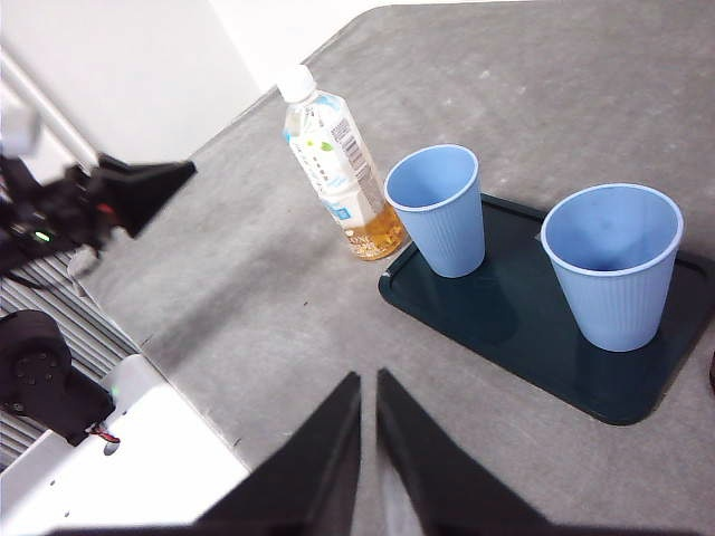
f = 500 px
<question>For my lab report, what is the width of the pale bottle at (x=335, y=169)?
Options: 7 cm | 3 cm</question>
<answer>7 cm</answer>
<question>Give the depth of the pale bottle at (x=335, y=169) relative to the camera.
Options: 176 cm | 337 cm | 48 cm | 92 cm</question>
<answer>48 cm</answer>
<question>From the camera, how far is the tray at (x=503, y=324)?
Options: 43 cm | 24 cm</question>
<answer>43 cm</answer>
